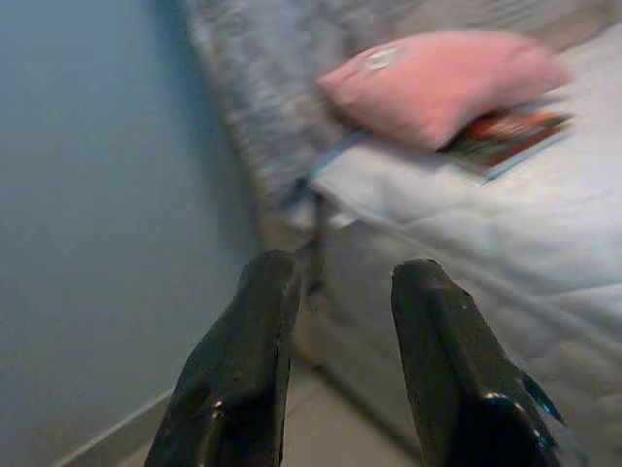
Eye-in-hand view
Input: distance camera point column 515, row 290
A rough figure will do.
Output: 45 centimeters.
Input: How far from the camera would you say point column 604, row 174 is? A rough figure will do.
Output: 48 centimeters.
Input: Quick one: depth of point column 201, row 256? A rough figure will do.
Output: 82 centimeters.
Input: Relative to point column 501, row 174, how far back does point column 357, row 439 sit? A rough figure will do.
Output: 31 centimeters.
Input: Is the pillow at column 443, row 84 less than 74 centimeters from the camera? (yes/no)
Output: Yes.
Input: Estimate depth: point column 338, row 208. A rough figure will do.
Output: 63 centimeters.
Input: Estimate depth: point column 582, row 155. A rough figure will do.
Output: 52 centimeters.
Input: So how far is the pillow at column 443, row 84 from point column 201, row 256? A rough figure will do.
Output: 56 centimeters.
